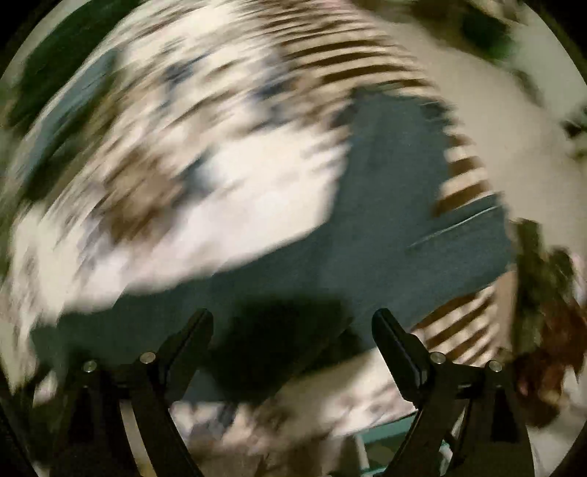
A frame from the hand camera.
Find the distance between the spot at pixel [155, 77] and the camera.

Around 16.1 cm.

distance camera the spot at pixel [324, 230]

Around 14.9 cm.

For this image, determine the depth of the spot at pixel [131, 226].

Around 15.8 cm.

distance from camera to the spot at pixel [328, 324]?

Around 14.4 cm.

